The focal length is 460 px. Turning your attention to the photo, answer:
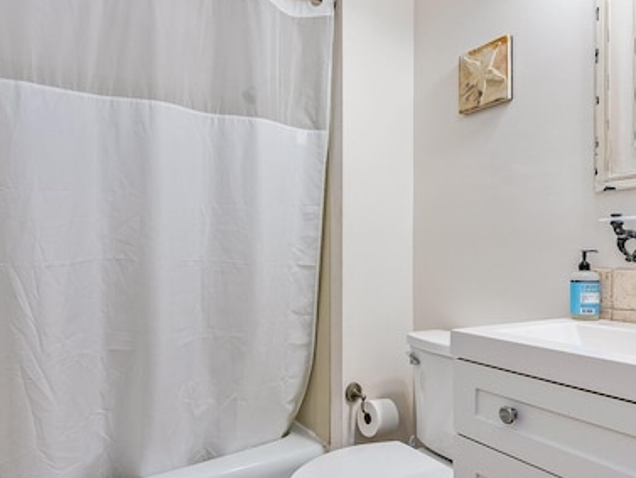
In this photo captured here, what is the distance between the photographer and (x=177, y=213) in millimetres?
1502

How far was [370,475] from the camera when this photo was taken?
1209 millimetres

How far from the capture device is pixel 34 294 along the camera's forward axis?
129 cm

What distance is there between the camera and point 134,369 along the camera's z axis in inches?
57.0

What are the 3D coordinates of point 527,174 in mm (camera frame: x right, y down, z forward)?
(622, -188, 1364)

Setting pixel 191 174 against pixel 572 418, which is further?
pixel 191 174

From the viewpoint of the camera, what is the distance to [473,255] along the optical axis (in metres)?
1.53

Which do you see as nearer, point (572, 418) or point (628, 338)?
point (572, 418)

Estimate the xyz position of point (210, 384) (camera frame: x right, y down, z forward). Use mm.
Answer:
(-361, 491, 1554)

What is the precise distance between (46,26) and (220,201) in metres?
0.68

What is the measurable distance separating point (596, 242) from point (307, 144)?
0.99 meters

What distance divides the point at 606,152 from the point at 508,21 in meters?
0.55

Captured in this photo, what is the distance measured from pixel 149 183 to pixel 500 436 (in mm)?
1184

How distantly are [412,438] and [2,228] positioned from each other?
1403mm

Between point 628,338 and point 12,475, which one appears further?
point 12,475

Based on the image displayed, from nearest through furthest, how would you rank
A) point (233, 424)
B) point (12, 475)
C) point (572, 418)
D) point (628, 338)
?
point (572, 418)
point (628, 338)
point (12, 475)
point (233, 424)

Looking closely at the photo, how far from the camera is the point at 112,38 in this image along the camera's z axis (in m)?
1.44

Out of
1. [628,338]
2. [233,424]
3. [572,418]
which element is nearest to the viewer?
[572,418]

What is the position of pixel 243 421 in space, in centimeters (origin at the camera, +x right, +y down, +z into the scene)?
(-26, 64, 161)

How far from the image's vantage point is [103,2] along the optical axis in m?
1.42

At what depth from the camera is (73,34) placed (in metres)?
1.37

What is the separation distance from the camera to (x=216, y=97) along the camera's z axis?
1.58 m

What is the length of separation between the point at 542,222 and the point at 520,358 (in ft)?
2.01
